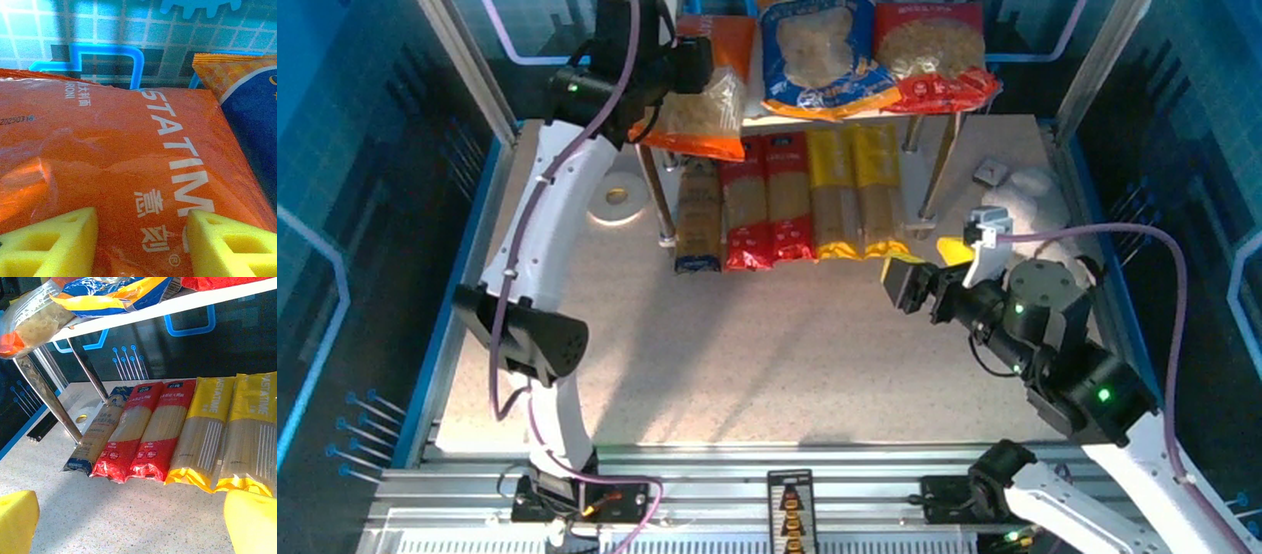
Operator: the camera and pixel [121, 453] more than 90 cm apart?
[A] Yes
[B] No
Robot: [B]
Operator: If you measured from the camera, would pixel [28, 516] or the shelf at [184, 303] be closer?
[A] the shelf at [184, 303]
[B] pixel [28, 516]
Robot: [B]
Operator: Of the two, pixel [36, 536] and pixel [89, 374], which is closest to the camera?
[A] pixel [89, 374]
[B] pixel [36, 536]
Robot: [B]
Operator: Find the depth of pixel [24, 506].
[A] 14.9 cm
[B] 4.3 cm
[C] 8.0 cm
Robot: [C]
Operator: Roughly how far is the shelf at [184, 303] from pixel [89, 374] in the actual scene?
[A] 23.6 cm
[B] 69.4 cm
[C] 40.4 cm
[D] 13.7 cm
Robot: [C]
